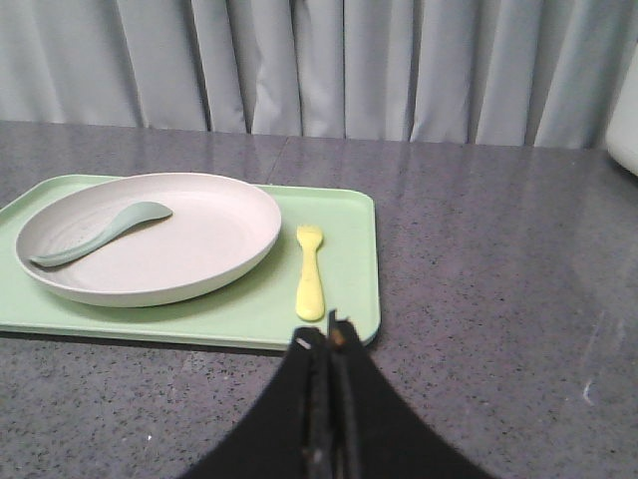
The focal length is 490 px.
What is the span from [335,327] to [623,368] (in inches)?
12.43

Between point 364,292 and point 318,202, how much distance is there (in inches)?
6.96

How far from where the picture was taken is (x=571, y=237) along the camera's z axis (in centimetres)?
50.5

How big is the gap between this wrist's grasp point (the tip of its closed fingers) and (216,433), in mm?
197

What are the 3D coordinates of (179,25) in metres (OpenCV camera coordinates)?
(-0.198, -0.295, 0.721)

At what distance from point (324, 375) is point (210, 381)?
24.8 centimetres

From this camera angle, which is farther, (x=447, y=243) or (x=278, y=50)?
(x=278, y=50)

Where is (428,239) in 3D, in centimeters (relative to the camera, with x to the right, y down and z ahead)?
(11.3, 1.2, 49.2)

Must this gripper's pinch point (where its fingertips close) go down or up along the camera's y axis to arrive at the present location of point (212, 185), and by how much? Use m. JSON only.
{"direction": "up", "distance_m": 0.078}

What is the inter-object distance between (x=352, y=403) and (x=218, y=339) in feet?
0.883

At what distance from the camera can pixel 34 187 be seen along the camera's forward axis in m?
0.545

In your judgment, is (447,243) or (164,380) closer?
(164,380)

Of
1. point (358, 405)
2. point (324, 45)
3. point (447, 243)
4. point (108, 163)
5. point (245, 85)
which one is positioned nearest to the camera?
point (358, 405)

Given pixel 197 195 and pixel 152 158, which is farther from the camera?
pixel 152 158

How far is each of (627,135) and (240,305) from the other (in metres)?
0.537

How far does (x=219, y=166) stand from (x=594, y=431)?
0.513m

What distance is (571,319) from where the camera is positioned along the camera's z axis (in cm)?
38.5

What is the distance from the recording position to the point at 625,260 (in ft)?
1.525

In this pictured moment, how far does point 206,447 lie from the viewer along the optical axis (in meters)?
0.275

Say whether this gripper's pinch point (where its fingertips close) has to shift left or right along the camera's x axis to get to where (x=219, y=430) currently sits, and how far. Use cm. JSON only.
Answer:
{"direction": "left", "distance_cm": 5.8}

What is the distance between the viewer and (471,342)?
35.7cm

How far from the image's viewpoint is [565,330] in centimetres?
37.2

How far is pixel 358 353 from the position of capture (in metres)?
0.096

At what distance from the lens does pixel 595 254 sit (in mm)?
473

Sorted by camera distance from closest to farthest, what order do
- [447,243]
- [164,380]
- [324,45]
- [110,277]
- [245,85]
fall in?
[164,380] → [110,277] → [447,243] → [324,45] → [245,85]

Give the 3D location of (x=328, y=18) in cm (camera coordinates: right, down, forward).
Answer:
(1.8, -29.7, 70.1)

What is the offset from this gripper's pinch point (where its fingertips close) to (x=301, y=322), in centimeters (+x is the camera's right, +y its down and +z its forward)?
(-1.4, 3.9, 25.3)
